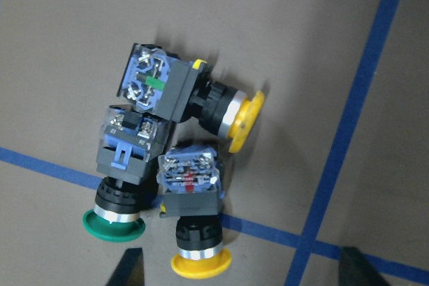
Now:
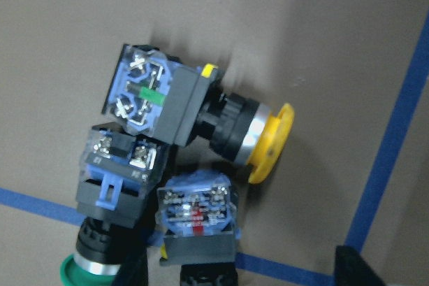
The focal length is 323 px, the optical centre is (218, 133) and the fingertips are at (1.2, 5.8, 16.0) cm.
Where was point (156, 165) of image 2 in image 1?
[158, 136]
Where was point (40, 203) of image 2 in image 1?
[66, 171]
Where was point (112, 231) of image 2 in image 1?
[124, 188]
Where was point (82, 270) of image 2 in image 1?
[100, 218]
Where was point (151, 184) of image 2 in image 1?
[154, 152]
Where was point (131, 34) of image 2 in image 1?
[140, 35]
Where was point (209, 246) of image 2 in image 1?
[198, 201]
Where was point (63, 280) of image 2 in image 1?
[85, 225]
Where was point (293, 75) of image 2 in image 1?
[268, 70]
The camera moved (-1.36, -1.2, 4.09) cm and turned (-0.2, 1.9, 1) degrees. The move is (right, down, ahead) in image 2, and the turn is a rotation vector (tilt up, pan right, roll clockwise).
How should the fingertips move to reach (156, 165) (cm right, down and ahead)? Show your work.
In image 1: (158, 136)
Lens distortion: small
With the camera's turn undone = (158, 136) rotated by (0.2, -1.9, -1) degrees = (147, 136)
Disparity in y = 136 - 165 = -29 px
Pixels from centre = 136 - 133 = 3 px
Depth = (focal length * move down - pixels from centre * move ahead) / disparity = (323 * (-1.2) - 3 * 4.09) / (-29) = (-387.6 - 12.27) / (-29) = -399.87 / (-29) = 13.8 cm
Right of the camera = (x - centre x) * depth / focal length = (156 - 218) * 13.8 / 323 = -2.6 cm
Down from the camera = (y - centre y) * depth / focal length = (165 - 133) * 13.8 / 323 = 1.4 cm
From the fingertips = (right, down, depth) - fingertips = (-2.6, 1.4, 13.8) - (1.2, 5.8, 16.0) = (-3.8, -4.4, -2.2) cm
Between the fingers? no
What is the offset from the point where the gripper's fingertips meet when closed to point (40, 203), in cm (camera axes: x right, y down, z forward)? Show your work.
In image 1: (66, 171)
Lens distortion: small
With the camera's turn undone = (66, 171) rotated by (0.2, -1.9, -1) degrees = (53, 173)
Disparity in y = 173 - 203 = -30 px
Pixels from centre = 173 - 133 = 40 px
Depth = (focal length * move down - pixels from centre * move ahead) / disparity = (323 * (-1.2) - 40 * 4.09) / (-30) = (-387.6 - 163.6) / (-30) = -551.2 / (-30) = 18.4 cm
Right of the camera = (x - centre x) * depth / focal length = (40 - 218) * 18.4 / 323 = -10.1 cm
Down from the camera = (y - centre y) * depth / focal length = (203 - 133) * 18.4 / 323 = 4.0 cm
From the fingertips = (right, down, depth) - fingertips = (-10.1, 4.0, 18.4) - (1.2, 5.8, 16.0) = (-11.3, -1.8, 2.4) cm
Between the fingers? no
